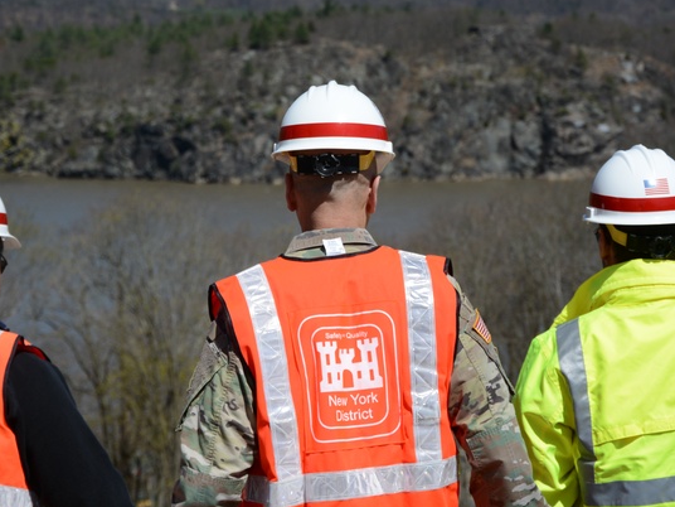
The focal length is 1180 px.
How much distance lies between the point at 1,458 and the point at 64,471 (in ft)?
0.52

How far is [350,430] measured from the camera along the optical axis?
289cm

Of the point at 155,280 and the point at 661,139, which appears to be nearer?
the point at 155,280

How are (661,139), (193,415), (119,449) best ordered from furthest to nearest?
(661,139)
(119,449)
(193,415)

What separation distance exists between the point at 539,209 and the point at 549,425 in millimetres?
36915

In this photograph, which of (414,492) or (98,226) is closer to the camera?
(414,492)

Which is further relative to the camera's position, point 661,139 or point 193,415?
point 661,139

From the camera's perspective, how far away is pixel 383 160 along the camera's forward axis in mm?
3177

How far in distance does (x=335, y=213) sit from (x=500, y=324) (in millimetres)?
31517

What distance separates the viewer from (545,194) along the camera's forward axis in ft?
143

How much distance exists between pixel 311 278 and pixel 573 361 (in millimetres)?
806

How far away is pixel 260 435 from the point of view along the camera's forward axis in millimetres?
2891

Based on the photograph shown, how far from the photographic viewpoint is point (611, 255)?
11.5 feet

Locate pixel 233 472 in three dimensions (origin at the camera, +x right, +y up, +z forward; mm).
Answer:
(-250, -526, 2855)

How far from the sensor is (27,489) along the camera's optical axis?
2969 mm

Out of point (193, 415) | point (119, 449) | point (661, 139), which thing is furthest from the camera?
point (661, 139)

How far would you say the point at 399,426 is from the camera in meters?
2.92

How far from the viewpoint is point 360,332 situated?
293 centimetres

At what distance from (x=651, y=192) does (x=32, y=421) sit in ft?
6.01

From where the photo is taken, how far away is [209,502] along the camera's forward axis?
284cm

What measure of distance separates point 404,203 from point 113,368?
98.3 ft

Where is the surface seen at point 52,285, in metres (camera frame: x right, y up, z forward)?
(-8.41, -0.95, 34.83)

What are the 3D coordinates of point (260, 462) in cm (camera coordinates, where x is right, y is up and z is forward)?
(-19, -51, 292)
